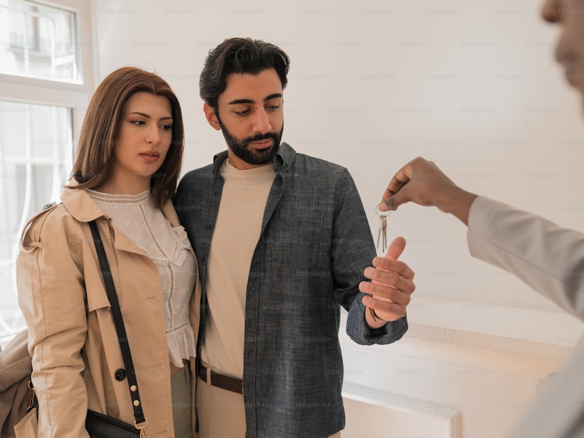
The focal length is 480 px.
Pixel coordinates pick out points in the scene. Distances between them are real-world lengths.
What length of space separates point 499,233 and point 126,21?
2635 millimetres

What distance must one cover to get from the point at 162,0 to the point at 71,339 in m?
2.04

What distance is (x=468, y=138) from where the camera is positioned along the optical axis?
1.69m

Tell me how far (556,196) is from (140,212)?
1.31 metres

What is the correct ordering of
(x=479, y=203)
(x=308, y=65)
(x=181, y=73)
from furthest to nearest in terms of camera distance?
(x=181, y=73) → (x=308, y=65) → (x=479, y=203)

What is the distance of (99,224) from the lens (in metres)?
1.25

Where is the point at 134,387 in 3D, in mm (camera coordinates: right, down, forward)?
(-401, 430, 1212)

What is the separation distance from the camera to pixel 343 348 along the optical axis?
1.84 metres

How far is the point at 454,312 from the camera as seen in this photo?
172cm

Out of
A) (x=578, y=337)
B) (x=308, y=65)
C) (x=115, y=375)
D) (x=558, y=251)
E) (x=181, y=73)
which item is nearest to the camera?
(x=558, y=251)

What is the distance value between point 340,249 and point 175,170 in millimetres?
586

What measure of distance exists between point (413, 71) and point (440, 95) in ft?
0.46

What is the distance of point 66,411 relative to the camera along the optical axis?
1.12 m

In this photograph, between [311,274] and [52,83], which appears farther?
[52,83]

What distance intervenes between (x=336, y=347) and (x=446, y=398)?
0.50 m

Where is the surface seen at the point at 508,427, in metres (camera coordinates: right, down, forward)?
(0.66, 0.64, 1.49)

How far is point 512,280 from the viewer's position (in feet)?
5.41

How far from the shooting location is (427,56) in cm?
176

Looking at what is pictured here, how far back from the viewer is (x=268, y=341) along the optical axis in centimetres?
132

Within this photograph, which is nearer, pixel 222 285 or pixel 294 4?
pixel 222 285

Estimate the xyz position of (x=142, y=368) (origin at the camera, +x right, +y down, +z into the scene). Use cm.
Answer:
(-40, 40, 127)

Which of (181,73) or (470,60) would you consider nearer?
(470,60)

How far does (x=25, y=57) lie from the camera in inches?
104
